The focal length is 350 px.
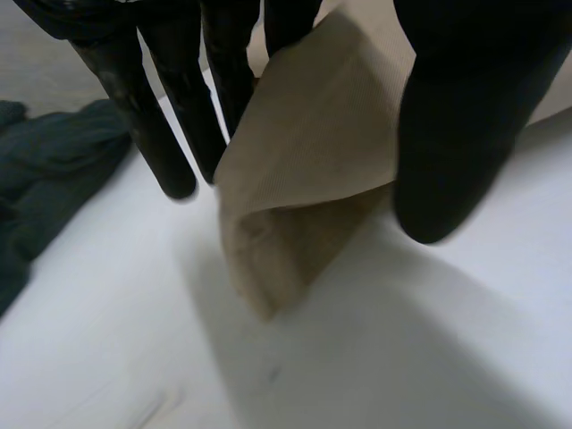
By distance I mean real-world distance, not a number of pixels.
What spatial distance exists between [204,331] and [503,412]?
112mm

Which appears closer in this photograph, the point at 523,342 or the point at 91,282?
the point at 523,342

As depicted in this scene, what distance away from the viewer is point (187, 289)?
0.587 feet

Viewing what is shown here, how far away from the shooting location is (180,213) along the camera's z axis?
0.24 metres

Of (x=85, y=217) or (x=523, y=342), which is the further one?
(x=85, y=217)

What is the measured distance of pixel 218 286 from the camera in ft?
0.56

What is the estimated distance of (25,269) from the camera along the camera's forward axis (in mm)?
278

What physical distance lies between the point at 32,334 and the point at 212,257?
0.427ft

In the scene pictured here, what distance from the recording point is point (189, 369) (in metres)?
0.14

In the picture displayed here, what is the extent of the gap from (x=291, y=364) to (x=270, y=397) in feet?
0.04

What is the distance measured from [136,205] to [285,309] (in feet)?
0.65

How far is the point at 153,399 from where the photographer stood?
14.1 cm

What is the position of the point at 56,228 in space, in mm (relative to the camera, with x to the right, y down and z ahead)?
(-204, 10, 309)

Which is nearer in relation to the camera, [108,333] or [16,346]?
[108,333]

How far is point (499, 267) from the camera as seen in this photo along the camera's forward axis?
0.12m

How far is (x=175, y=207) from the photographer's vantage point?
0.25 meters

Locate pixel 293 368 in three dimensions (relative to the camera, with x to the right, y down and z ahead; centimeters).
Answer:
(0.2, 5.3, 12.3)

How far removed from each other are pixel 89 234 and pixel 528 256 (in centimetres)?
29.7

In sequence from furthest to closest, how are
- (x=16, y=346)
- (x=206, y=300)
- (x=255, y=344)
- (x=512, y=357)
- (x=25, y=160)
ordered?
(x=25, y=160) > (x=16, y=346) > (x=206, y=300) > (x=255, y=344) > (x=512, y=357)

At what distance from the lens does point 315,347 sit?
12.5cm

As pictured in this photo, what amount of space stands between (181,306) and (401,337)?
0.345 feet

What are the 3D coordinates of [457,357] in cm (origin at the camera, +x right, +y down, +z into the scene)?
(5.2, 4.3, 10.6)

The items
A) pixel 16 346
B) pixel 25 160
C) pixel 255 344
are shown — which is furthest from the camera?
pixel 25 160
